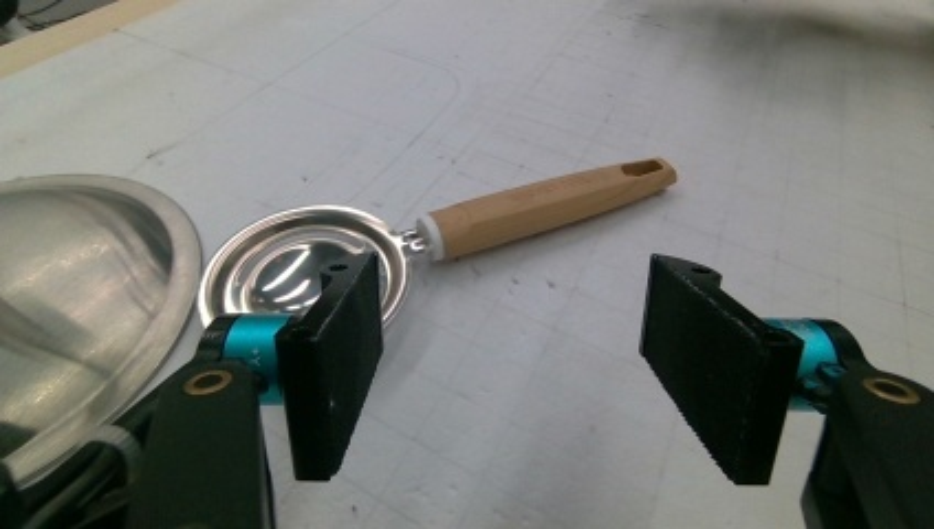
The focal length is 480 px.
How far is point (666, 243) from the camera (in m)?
0.208
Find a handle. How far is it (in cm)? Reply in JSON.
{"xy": [514, 214], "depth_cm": 19.2}
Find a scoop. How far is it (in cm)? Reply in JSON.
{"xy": [261, 276], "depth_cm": 17.7}
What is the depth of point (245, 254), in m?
0.180
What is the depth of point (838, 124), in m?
0.274
